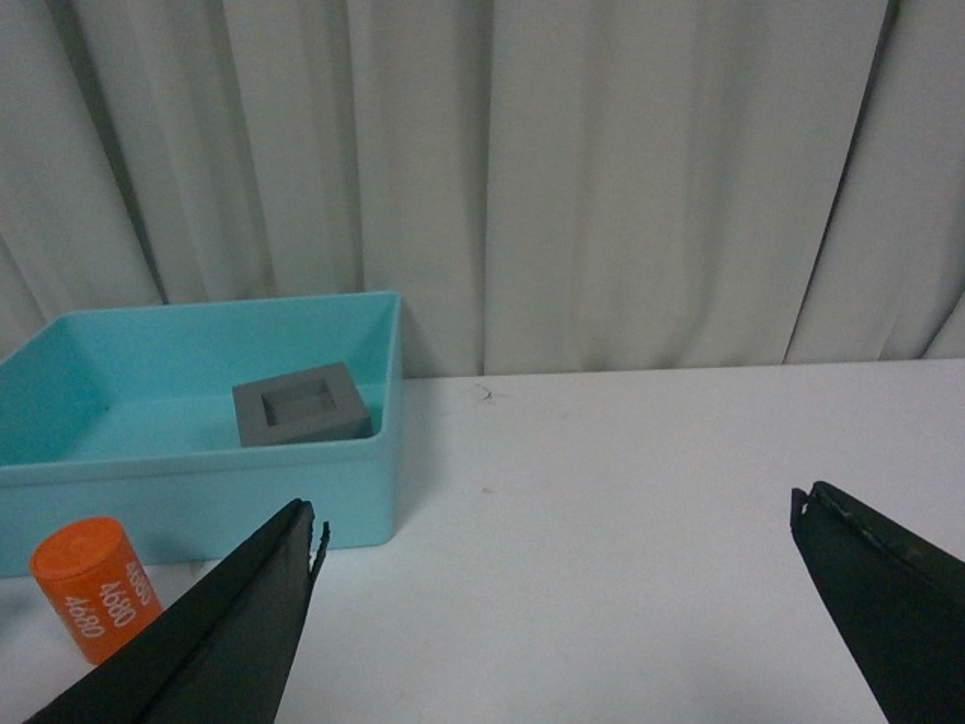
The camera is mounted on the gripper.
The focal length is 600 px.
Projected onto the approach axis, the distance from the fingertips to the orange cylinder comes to 14.9cm.
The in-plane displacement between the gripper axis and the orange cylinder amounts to 22.4cm to the left and 18.4cm down.
